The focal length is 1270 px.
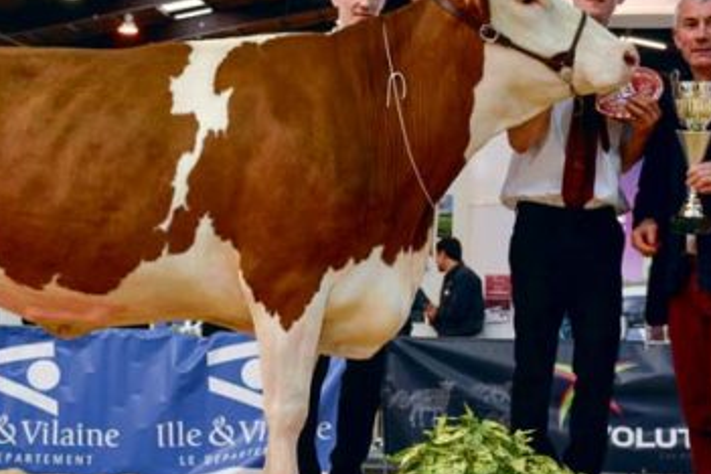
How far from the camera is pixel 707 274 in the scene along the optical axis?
399 centimetres

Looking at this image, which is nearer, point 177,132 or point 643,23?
point 177,132

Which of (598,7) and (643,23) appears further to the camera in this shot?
(643,23)

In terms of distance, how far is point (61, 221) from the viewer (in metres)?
4.28

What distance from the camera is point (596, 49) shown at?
4.14m

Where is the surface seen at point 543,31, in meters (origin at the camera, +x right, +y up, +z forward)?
(0.61, 0.67, 4.21)

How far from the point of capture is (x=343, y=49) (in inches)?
173

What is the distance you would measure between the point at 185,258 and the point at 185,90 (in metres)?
0.57

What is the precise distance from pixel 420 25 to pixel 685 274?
1.21m

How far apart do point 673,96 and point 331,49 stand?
1.16 meters

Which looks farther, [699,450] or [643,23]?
[643,23]

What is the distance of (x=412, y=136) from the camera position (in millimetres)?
4317

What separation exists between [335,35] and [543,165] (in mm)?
847

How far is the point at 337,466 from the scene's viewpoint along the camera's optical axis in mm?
4894

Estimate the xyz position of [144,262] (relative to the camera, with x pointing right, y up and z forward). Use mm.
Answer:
(-710, -85, 4274)

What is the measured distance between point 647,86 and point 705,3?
12.0 inches

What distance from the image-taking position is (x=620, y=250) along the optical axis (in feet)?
14.0

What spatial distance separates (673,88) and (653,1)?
7.58 meters

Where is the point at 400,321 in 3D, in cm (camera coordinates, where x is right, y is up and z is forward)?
(15, -28, 429)

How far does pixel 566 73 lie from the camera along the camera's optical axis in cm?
418

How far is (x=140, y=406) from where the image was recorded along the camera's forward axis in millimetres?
8064
